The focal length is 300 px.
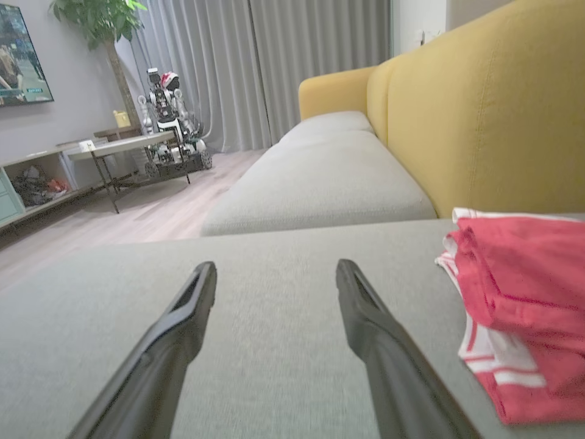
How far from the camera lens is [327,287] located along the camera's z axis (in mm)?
335

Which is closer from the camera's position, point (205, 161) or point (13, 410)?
point (13, 410)

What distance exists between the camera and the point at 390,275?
1.115ft

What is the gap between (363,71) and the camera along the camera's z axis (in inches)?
109.46

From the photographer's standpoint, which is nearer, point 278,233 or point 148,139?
point 278,233

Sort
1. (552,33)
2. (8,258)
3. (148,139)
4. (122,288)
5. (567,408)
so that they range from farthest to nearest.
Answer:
1. (148,139)
2. (8,258)
3. (552,33)
4. (122,288)
5. (567,408)

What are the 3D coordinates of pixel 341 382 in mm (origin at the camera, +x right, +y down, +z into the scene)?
(38, 127, 227)

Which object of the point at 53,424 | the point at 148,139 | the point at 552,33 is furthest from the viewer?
the point at 148,139

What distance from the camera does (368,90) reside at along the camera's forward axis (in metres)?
2.539

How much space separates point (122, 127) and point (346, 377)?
11.369 ft

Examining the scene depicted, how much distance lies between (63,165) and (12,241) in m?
0.697

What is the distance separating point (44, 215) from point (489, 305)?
3.233 meters

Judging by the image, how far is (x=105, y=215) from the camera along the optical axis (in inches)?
85.22

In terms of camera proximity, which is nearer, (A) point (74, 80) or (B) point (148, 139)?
(B) point (148, 139)

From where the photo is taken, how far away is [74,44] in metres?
2.910

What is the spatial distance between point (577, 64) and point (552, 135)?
4.13 inches

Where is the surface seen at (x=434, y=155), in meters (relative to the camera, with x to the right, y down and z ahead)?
(0.327, -0.148, 0.734)

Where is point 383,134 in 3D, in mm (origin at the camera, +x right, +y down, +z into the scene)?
(489, -456, 1707)

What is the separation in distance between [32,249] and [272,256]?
208.7cm

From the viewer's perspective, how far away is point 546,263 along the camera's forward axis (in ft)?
0.695

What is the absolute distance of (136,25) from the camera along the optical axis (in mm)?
3024

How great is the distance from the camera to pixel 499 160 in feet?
1.813

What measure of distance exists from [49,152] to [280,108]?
8.306 ft
